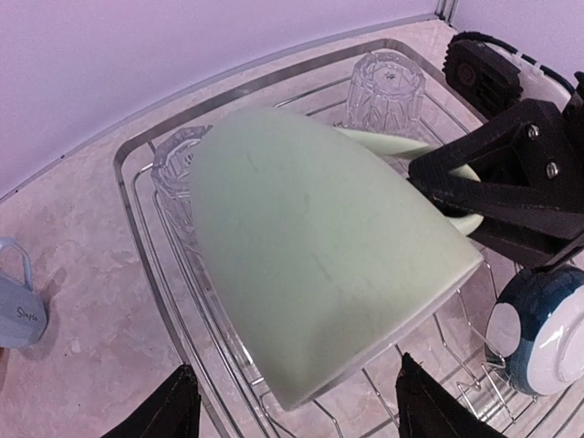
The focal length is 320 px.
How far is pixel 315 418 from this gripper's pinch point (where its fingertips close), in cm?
19.4

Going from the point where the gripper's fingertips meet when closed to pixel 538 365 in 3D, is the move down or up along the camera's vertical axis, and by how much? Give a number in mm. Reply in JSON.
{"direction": "down", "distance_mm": 51}

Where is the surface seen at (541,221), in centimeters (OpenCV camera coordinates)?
(9.8, 0.1, 10.1)

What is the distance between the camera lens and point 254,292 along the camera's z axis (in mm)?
91

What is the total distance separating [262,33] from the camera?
0.45 m

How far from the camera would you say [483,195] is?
4.17 inches

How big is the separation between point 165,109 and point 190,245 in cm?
21.9

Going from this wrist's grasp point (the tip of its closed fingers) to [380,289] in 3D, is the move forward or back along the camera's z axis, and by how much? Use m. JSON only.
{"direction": "back", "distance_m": 0.017}

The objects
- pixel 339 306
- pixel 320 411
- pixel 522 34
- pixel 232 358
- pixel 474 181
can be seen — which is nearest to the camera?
pixel 339 306

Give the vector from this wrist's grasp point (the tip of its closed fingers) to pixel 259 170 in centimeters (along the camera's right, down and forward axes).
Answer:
(-1.2, -6.7, 0.9)

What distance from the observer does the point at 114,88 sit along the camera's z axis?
0.39m

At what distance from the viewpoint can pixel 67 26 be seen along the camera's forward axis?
0.28 metres

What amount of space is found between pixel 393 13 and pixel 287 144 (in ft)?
1.97

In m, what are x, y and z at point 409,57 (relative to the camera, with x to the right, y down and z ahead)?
(0.121, -0.168, 0.293)

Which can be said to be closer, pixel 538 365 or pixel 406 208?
pixel 406 208

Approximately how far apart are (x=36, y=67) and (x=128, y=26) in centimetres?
13.3

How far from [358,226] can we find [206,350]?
0.24 meters

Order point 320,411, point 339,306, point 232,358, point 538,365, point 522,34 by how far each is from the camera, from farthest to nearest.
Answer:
point 522,34, point 232,358, point 320,411, point 538,365, point 339,306

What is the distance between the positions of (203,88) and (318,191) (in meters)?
0.43

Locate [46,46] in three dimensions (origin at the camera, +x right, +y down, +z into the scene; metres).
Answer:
(-0.308, -0.215, 0.278)

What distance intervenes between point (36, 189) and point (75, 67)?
185 millimetres

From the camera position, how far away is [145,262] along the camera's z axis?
0.31 meters

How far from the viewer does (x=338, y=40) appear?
0.47 m

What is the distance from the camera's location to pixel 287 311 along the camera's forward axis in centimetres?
8.4

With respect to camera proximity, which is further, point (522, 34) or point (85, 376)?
point (522, 34)

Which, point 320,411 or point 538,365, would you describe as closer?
point 538,365

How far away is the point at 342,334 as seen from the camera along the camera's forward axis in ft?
0.25
